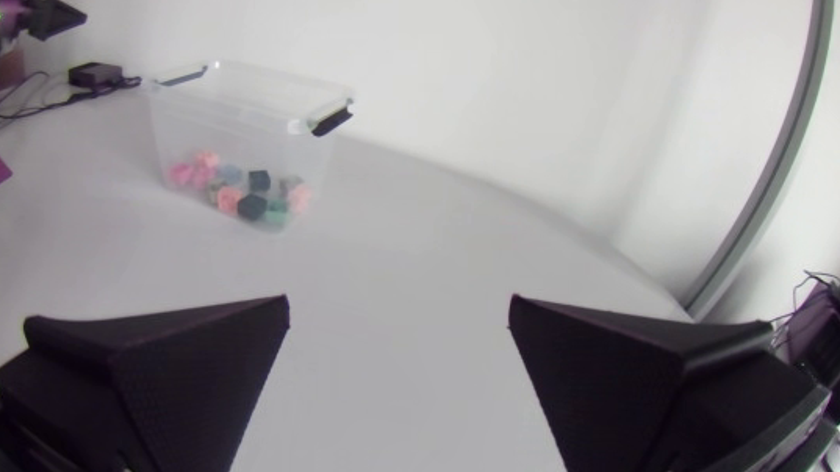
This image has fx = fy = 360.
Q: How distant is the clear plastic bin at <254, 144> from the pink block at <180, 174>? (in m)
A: 0.171 metres
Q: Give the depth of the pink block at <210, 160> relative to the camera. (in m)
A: 0.411 metres
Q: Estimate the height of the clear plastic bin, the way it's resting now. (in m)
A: 0.177 metres
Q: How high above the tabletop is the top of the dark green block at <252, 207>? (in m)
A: 0.048 metres
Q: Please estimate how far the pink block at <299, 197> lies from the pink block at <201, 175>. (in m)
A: 0.146 metres
